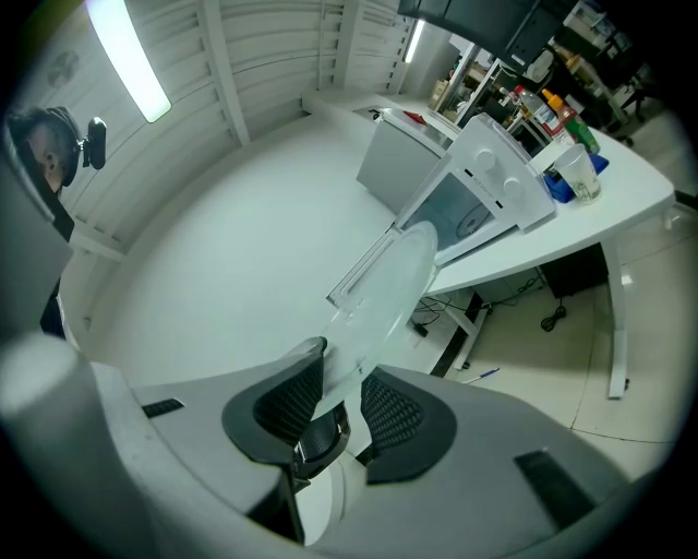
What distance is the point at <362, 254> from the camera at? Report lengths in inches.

45.2 in.

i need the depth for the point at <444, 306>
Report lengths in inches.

About 39.1 in from the camera.

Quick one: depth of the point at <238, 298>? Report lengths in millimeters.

979 mm from the camera.

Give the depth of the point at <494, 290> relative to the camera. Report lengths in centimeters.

About 95.3 cm from the camera.

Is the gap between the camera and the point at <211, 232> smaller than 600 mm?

No.

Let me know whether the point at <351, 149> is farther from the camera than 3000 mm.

No.

